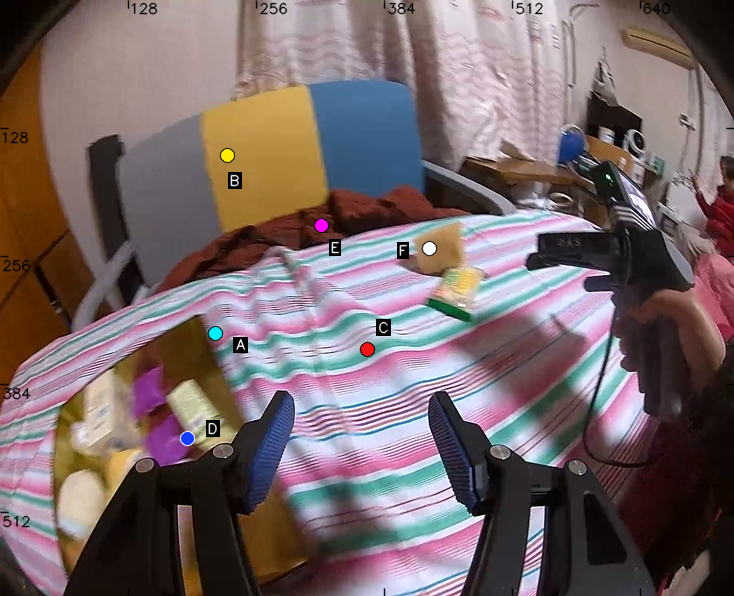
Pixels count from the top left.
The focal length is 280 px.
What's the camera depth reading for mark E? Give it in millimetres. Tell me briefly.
From the lens, mark E is about 743 mm away.
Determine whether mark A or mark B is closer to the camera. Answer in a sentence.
Mark A and mark B differ in depth, and the closer of them is mark A.
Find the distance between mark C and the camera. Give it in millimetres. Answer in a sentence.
By my estimate, mark C is 290 mm from the camera.
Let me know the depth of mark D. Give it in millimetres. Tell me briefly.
The camera depth at mark D is 200 mm.
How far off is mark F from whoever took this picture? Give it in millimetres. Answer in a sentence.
The range from the camera to mark F is 379 mm.
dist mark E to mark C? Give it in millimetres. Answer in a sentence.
The Euclidean distance from mark E to mark C measures 551 mm.
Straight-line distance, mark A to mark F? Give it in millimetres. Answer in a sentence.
The estimated distance from mark F to mark A is 308 mm.
